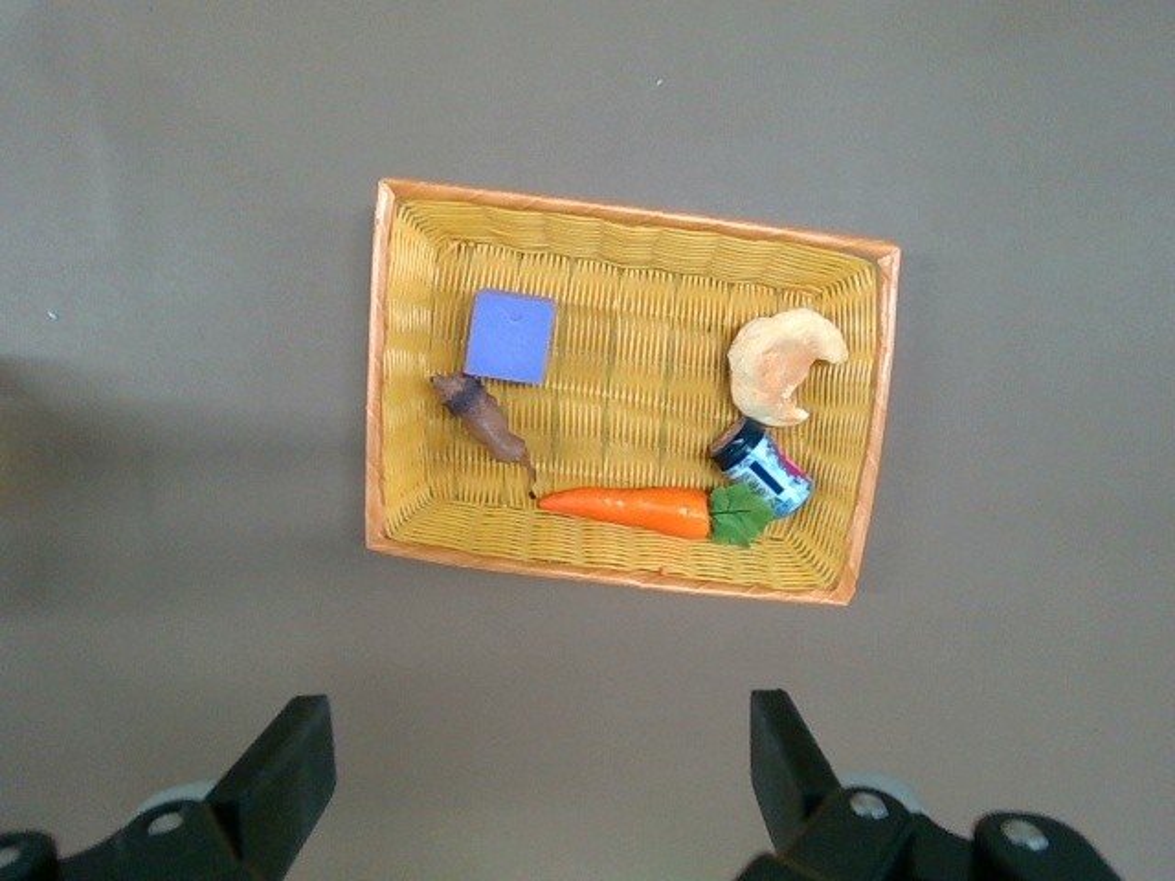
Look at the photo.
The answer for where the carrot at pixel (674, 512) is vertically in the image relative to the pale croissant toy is down.
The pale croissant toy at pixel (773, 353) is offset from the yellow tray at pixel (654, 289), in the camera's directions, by 3.5 inches right, 2.2 inches down and 1.4 inches back.
